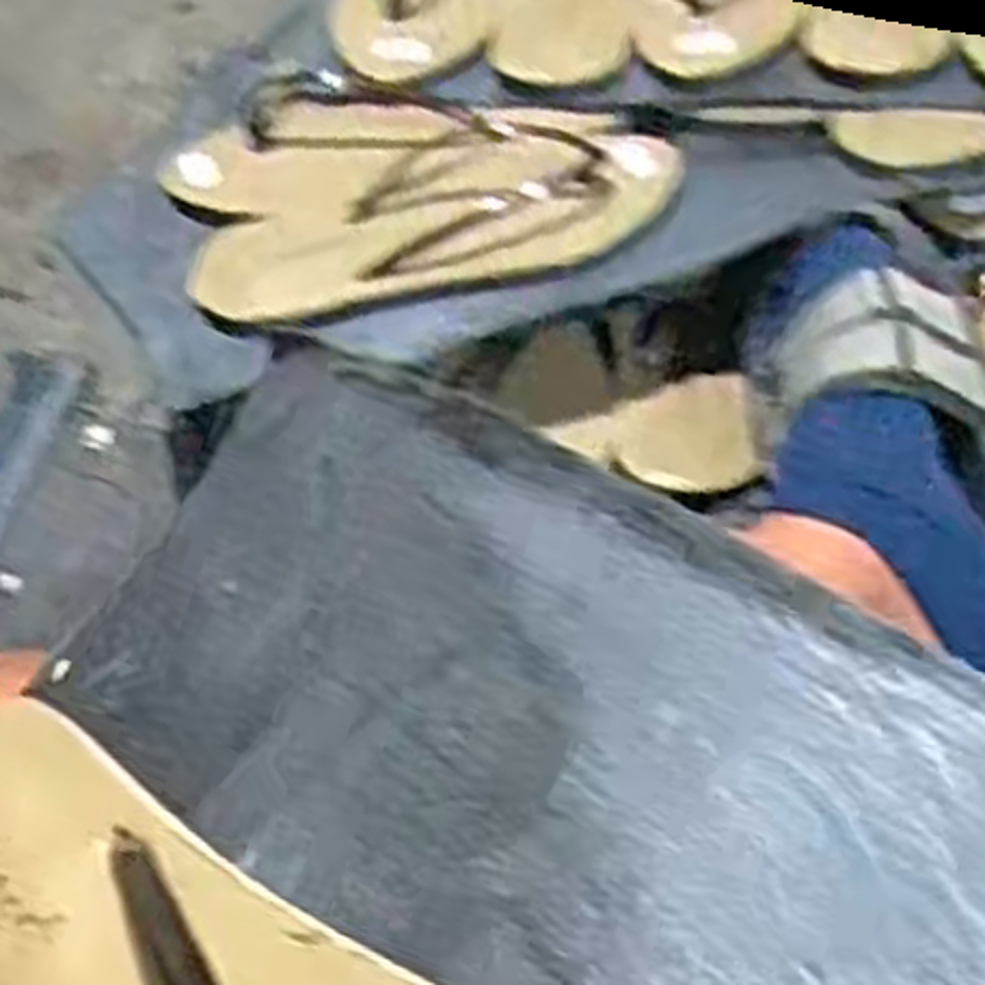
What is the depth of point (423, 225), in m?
0.722
